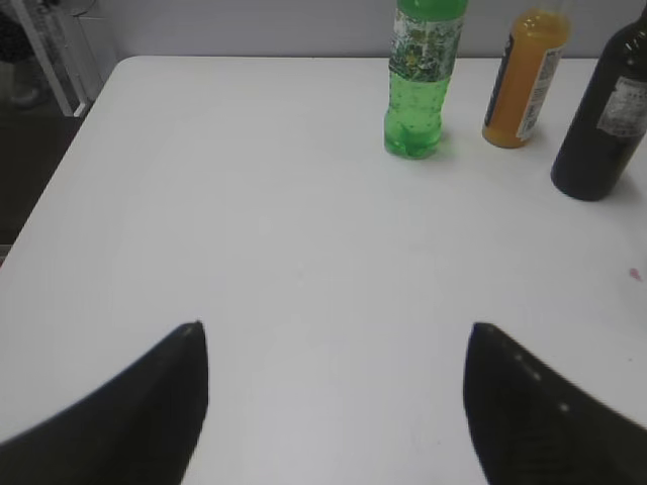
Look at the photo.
To centre the orange juice bottle at pixel 540,34 in view, should the wrist camera pan right or left?
(a) right
(b) left

a

If I flick the orange juice bottle at pixel 540,34 sideways toward whichever left-or-right border of the image is farthest, does it go right or left?
(a) right
(b) left

b

If the photo were mistakenly rotated 180 degrees and then flipped top-to-bottom, which side of centre would the wine bottle at pixel 608,128 be on, right or left?
(a) left
(b) right

a

